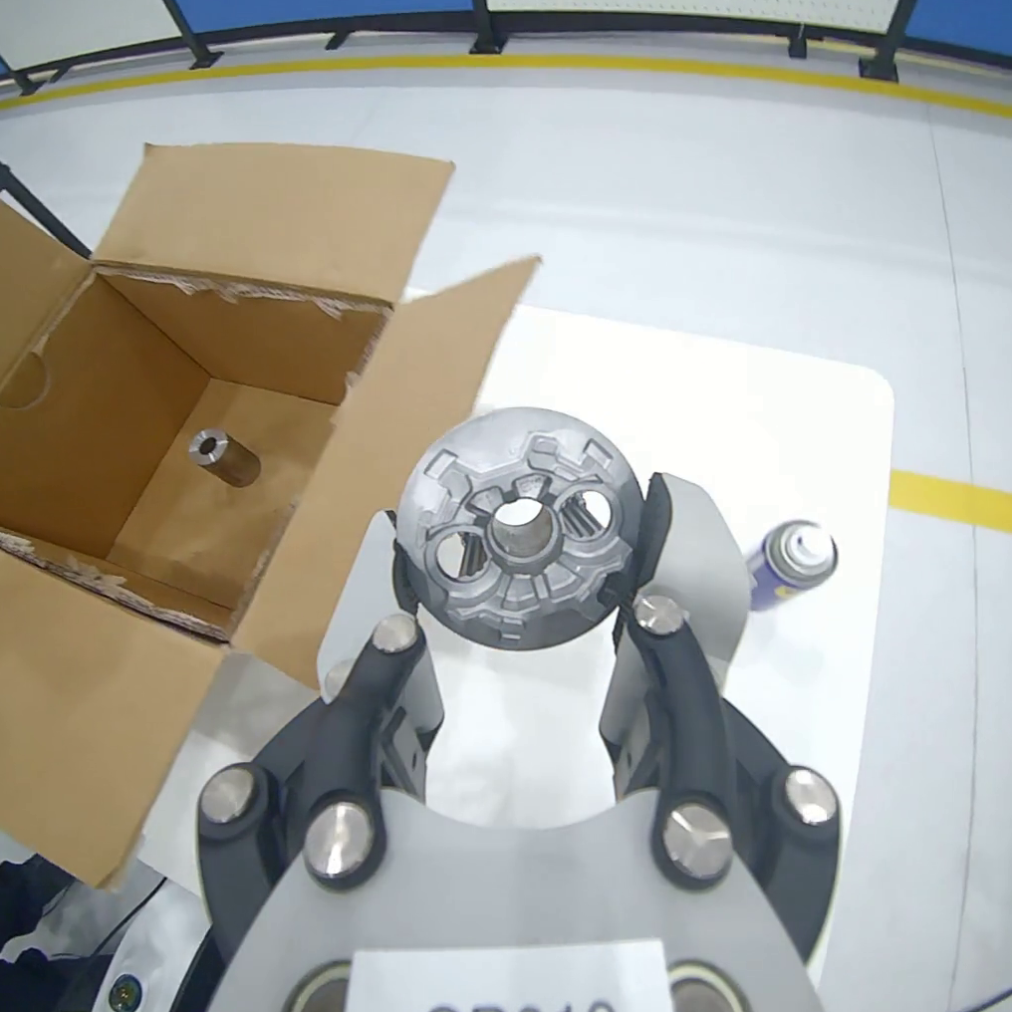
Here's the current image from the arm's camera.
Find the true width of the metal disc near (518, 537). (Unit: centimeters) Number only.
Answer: 5.3
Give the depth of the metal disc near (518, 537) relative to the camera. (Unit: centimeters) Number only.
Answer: 10.6
